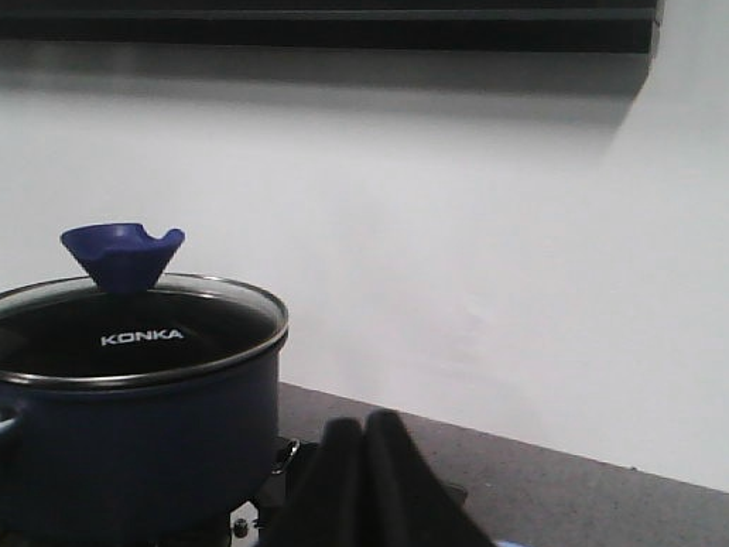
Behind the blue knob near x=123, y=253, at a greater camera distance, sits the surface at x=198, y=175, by 0.315 m.
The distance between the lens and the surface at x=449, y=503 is 0.084 m.
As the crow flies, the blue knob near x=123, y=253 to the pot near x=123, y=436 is 0.093 m.
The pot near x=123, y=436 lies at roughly 0.310 m from the camera.
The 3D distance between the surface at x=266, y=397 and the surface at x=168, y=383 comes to 0.066 m.
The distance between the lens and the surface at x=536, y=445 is 0.574 m.
